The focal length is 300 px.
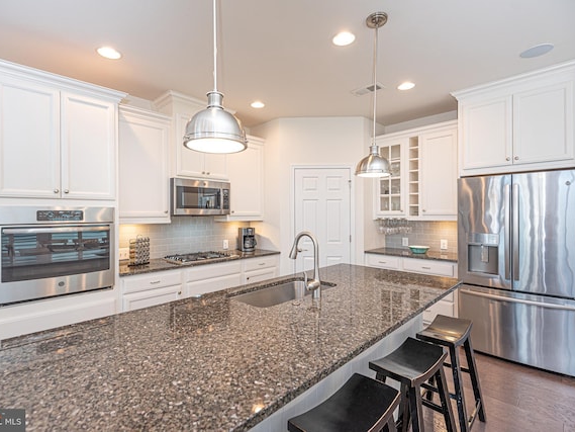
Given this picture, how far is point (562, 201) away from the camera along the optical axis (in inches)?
102

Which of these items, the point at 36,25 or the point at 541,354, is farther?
the point at 541,354

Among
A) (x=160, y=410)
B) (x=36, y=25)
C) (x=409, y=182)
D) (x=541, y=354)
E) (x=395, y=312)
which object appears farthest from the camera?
(x=409, y=182)

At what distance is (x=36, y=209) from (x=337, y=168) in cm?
317

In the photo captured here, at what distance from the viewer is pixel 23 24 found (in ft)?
6.52

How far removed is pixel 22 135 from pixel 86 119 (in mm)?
451

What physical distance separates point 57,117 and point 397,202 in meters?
3.75

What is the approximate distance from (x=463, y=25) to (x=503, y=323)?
8.40 ft

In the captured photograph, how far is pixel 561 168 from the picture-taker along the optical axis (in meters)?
2.70

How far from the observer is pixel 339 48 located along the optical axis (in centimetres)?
237

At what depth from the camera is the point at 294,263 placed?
4.00m

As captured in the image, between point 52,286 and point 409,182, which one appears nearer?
point 52,286

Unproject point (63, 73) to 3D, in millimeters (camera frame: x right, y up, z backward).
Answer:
(-2032, 1290, -2686)

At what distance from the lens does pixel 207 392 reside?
825mm

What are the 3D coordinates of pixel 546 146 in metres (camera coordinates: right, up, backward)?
(2.29, 0.62, -2.76)

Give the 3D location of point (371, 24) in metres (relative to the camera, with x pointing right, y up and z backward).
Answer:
(0.56, 1.29, -2.07)

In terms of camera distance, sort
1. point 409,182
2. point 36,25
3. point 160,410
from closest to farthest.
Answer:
point 160,410 → point 36,25 → point 409,182

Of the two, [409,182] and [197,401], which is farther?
[409,182]

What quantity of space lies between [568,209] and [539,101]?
3.29ft

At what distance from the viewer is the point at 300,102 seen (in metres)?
3.50

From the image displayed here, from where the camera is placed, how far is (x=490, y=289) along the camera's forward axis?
2968 mm

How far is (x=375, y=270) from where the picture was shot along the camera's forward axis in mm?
2573

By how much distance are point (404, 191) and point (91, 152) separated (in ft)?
11.5
